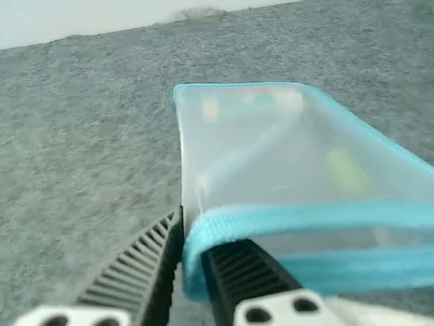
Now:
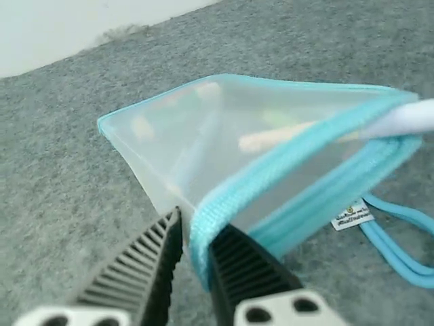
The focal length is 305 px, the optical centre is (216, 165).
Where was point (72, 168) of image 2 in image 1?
[131, 136]
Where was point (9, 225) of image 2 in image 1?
[64, 178]
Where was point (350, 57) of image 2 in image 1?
[432, 84]
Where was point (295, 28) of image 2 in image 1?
[378, 43]
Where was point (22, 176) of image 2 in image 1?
[83, 133]
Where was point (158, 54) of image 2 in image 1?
[231, 42]
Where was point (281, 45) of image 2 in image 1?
[361, 57]
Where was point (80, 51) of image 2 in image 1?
[154, 23]
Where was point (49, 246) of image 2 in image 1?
[100, 207]
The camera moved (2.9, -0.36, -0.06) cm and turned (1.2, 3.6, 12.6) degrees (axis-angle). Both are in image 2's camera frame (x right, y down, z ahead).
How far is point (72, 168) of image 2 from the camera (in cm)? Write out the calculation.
Match in image 1: (131, 136)
Lens distortion: small
With the camera's turn undone = (131, 136) rotated by (-1.2, -3.6, -12.6) degrees = (107, 164)
Shift in x = 107 - 72 = 35 px
Pixels from centre = 107 - 216 = -109 px
Depth = (focal length * move right - pixels from centre * move ahead) / shift = (305 * 2.9 - (-109) * (-0.06)) / 35 = (884.5 - 6.54) / 35 = 877.96 / 35 = 25.1 cm
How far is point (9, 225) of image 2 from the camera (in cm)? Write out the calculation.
Match in image 1: (64, 178)
Lens distortion: small
With the camera's turn undone = (64, 178) rotated by (-1.2, -3.6, -12.6) degrees = (47, 221)
Shift in x = 47 - 9 = 38 px
Pixels from centre = 47 - 216 = -169 px
Depth = (focal length * move right - pixels from centre * move ahead) / shift = (305 * 2.9 - (-169) * (-0.06)) / 38 = (884.5 - 10.14) / 38 = 874.36 / 38 = 23.0 cm
